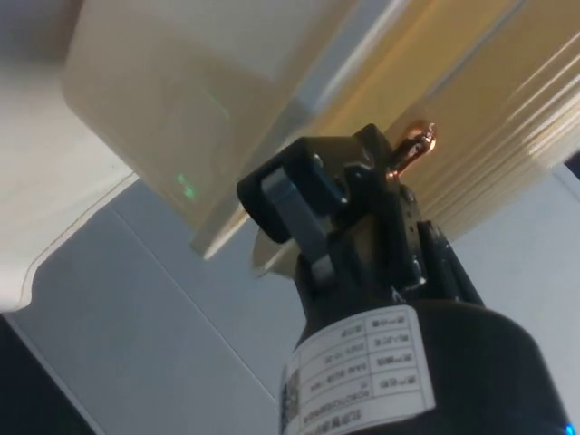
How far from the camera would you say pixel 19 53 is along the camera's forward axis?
0.362 meters

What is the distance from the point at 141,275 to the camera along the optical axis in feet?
4.484

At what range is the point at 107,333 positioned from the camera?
55.02 inches

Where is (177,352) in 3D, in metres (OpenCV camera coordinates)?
(-0.283, 0.308, 1.366)

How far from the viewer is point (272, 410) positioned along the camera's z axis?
1334mm

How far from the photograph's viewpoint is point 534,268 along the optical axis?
121.7 cm

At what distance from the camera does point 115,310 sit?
138.8 cm

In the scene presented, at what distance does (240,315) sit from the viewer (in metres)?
1.328

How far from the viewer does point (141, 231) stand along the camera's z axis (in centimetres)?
135.6

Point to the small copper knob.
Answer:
(413,149)

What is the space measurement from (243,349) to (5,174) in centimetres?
93.6

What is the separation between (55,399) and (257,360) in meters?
0.549

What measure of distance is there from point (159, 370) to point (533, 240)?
0.933 m

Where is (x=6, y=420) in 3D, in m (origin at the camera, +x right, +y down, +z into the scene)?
(-0.689, 0.466, 1.343)

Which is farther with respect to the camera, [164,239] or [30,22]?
[164,239]

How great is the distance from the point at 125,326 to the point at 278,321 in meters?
0.393

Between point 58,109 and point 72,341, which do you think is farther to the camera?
point 72,341
